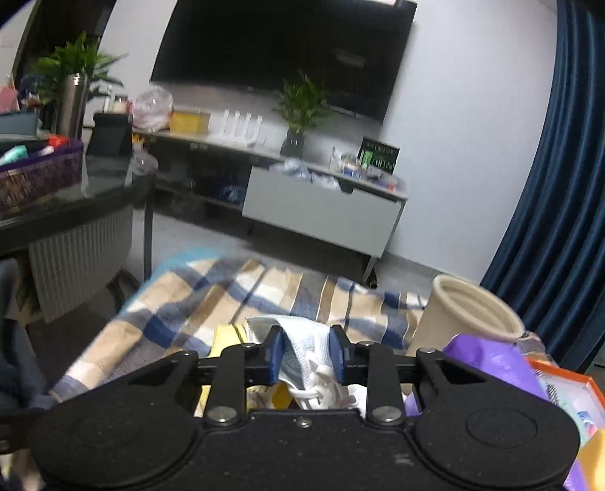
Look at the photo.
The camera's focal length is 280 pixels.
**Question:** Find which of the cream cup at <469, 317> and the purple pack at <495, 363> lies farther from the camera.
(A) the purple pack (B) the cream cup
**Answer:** (B)

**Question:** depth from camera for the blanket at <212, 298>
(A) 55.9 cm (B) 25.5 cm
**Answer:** (B)

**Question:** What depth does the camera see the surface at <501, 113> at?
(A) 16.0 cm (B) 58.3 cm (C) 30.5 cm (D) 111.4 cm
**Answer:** (D)

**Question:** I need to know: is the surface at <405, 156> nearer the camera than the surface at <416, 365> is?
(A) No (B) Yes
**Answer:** (A)

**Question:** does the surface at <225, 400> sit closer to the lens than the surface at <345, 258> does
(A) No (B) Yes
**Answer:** (B)

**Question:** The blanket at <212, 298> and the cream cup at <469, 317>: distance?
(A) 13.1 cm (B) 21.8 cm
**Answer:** (B)

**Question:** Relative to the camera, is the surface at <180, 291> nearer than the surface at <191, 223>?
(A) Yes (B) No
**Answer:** (A)

